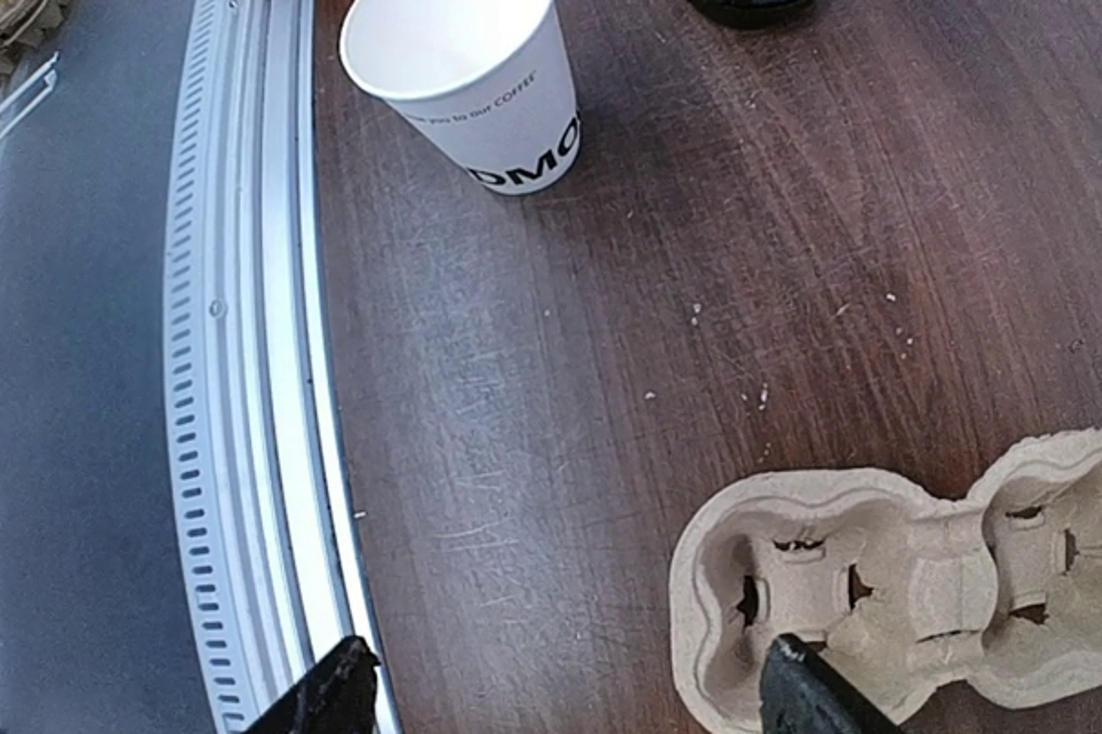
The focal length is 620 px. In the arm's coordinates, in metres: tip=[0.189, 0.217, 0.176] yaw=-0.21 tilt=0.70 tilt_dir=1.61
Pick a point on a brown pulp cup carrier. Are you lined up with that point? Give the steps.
Brown pulp cup carrier: at (993, 591)
Spot straight below the gripper: (651, 570)
Error right in the picture ≈ 0.135 m
Error up in the picture ≈ -0.017 m
Picture right, in the arm's axes = (cos(yaw), sin(yaw)) = (cos(-0.21), sin(-0.21)) = (0.978, -0.208)
Picture up, in the arm's axes = (-sin(yaw), cos(yaw)) = (0.208, 0.978)
Move = error right × picture right + error up × picture up = 0.135 × (0.978, -0.208) + (-0.017) × (0.208, 0.978) = (0.128, -0.045) m
New position = tip + move = (0.189, 0.217) + (0.128, -0.045) = (0.317, 0.172) m
Length of the move = √(0.128² + (-0.045)²) = 0.136 m
Lined up (within 0.02 m)? 0.136 ≥ 0.02, so no
